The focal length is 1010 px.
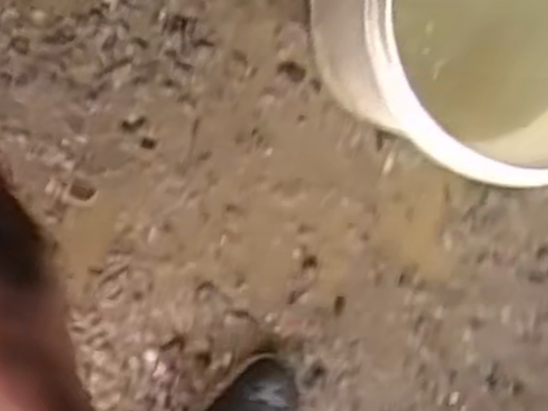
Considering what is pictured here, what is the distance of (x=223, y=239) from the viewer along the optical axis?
1.196 m

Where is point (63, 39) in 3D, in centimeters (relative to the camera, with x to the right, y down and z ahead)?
(-23.9, -18.8, 113.4)

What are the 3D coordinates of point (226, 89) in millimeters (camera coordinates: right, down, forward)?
(-56, -136, 1181)

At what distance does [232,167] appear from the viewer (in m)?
1.198

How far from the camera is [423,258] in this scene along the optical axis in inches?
49.11

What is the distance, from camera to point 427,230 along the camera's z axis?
4.074 ft

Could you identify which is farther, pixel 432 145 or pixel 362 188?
pixel 362 188

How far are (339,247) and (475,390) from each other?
0.845 feet

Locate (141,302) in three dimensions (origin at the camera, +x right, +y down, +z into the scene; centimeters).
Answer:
(-15.8, 11.5, 119.6)

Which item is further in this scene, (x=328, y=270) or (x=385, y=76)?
(x=328, y=270)

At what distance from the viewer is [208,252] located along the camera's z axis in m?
1.197

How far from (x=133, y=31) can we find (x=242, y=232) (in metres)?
0.269

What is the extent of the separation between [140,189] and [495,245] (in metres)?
0.441

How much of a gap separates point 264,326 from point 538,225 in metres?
0.360

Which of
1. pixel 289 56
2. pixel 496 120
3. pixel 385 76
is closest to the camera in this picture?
pixel 385 76

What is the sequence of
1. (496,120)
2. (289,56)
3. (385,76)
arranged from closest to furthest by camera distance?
(385,76), (496,120), (289,56)

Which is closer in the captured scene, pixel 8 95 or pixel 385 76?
pixel 385 76

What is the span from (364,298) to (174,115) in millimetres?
321

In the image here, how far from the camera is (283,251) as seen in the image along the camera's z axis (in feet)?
4.012

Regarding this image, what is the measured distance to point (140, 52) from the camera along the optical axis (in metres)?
1.153

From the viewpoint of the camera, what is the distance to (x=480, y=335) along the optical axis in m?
1.278

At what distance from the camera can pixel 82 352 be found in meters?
1.180

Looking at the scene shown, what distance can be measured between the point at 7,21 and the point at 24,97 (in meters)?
0.087
